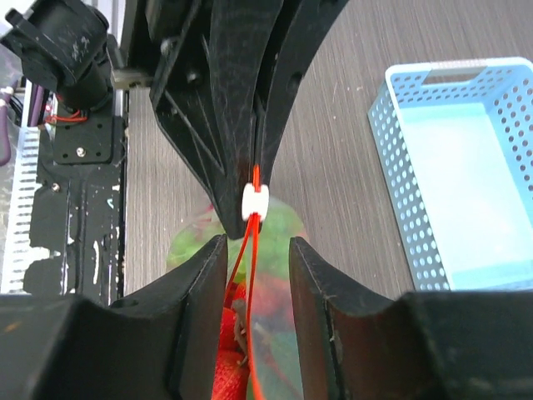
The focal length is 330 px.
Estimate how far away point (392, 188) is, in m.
0.426
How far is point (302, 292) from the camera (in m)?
0.098
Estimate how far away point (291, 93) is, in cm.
13.8
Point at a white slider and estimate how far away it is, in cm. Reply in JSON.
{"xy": [254, 200], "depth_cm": 14.9}
